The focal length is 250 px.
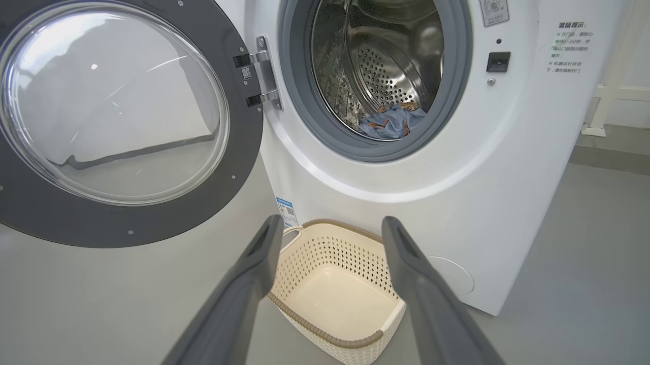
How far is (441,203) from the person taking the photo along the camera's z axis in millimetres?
392

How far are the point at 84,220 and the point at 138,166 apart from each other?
106mm

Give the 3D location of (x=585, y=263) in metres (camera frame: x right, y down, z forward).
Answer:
(0.575, 0.181, 0.520)

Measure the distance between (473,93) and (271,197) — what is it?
2.476 ft

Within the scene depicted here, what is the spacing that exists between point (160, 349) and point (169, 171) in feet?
1.250

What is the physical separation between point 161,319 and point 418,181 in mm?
638

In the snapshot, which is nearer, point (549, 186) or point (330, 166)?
point (549, 186)

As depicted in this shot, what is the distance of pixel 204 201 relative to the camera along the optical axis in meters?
0.466

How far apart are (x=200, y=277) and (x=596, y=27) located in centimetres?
82.6

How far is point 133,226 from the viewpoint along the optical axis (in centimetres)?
40.4

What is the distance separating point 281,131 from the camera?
1.816 feet

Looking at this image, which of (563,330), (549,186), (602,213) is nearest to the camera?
(549,186)

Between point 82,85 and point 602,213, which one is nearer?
point 82,85

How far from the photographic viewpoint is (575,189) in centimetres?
74.0

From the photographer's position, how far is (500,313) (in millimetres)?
461

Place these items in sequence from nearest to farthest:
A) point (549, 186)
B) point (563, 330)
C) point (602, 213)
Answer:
1. point (549, 186)
2. point (563, 330)
3. point (602, 213)

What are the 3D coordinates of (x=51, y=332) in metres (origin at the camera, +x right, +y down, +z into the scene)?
(-0.656, 0.363, 0.553)

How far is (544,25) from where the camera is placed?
0.732ft

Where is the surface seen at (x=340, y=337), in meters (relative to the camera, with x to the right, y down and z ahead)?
(0.032, 0.300, 0.474)

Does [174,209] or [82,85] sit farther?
[174,209]

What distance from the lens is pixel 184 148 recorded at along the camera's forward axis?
16.68 inches

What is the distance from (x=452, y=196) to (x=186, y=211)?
17.75 inches

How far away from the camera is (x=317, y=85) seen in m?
0.517
